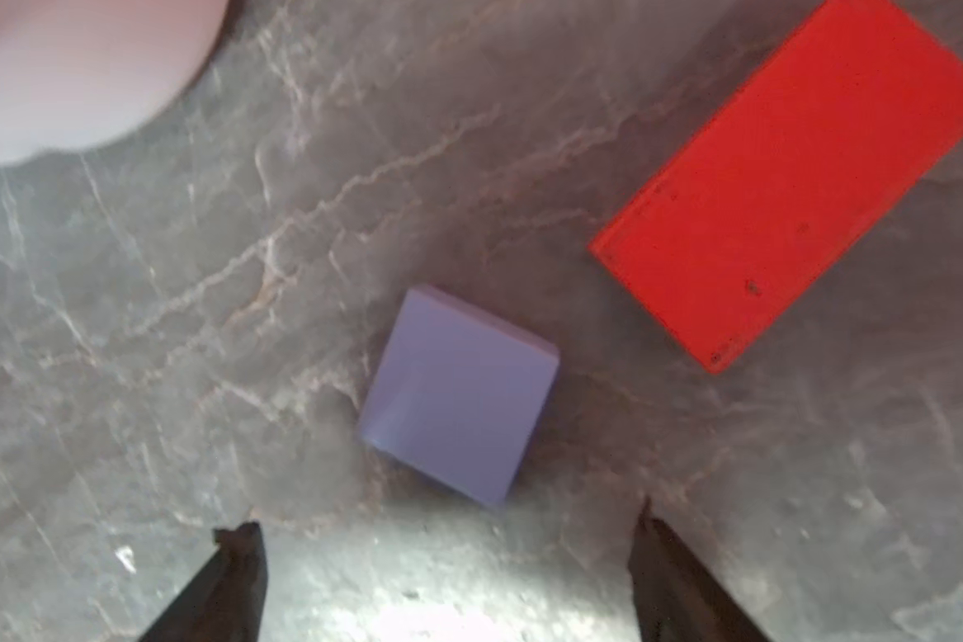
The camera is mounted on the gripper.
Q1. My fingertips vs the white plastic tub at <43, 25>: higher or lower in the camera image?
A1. The fingertips are lower in the camera image.

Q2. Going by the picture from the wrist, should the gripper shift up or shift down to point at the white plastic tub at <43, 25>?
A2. The gripper should go up.

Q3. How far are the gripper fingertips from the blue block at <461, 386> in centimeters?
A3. I'd put it at 2.7 cm.

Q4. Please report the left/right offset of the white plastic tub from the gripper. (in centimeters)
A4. 5.7 cm left, approximately.

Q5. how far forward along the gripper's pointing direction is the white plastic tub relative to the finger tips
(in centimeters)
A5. 2.0 cm in the pointing direction.

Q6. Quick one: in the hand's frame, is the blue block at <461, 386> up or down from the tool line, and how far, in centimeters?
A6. The gripper should go 2.0 cm up.

